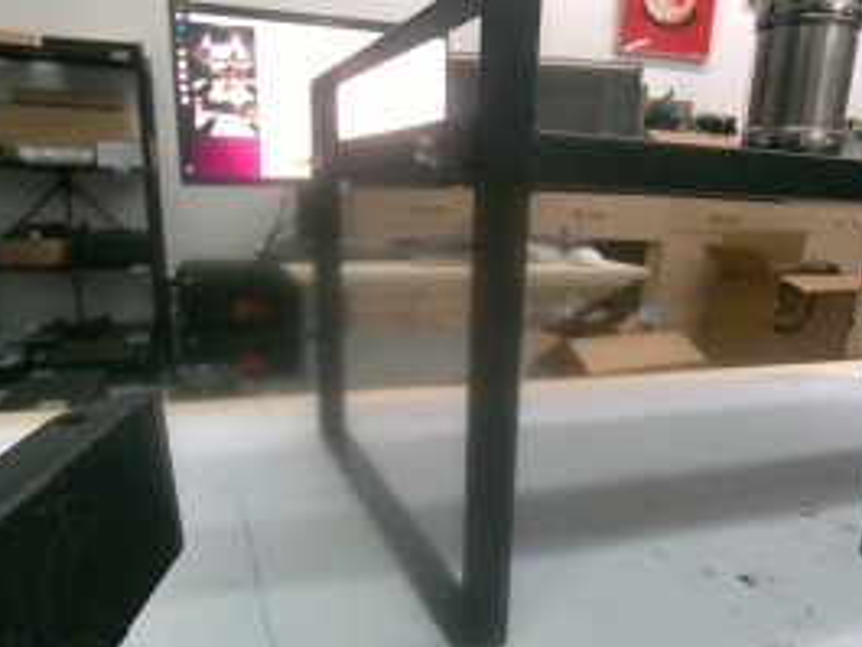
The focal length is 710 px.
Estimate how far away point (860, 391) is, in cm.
52.0
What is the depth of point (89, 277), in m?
2.88
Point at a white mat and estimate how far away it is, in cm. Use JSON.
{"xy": [671, 619], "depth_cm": 23.3}
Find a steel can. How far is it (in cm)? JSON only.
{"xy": [798, 76], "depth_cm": 28.9}
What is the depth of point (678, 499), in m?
0.33
